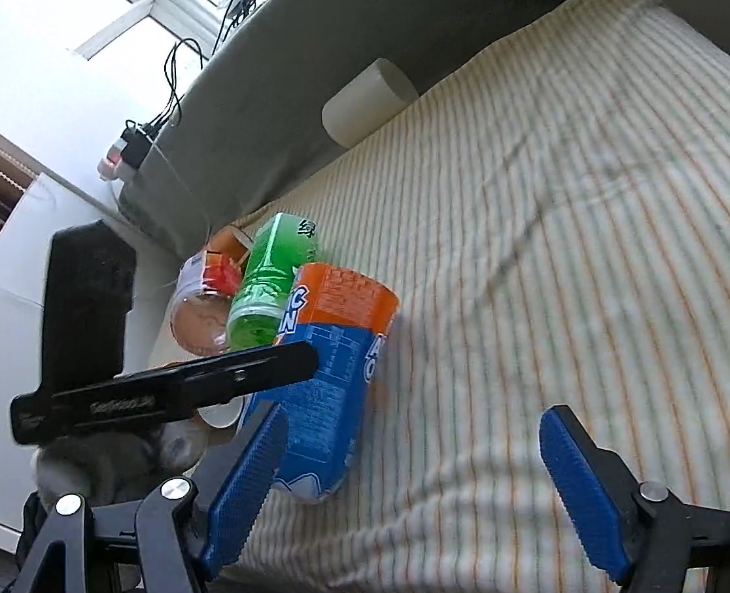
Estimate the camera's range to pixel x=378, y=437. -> Approximately 0.219 m.
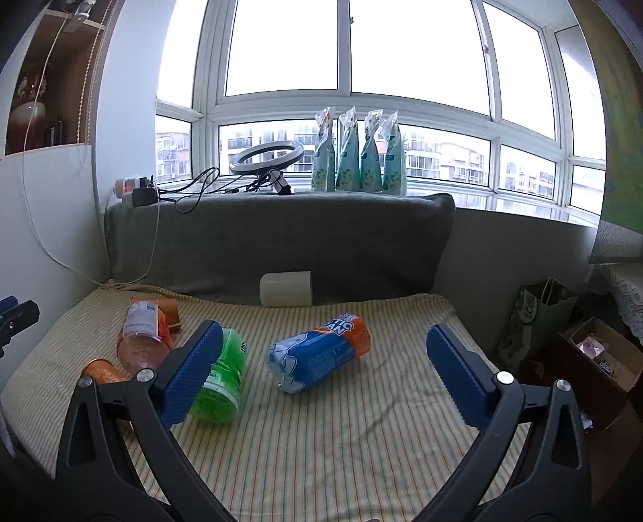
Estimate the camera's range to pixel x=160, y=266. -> Approximately 0.494 m.
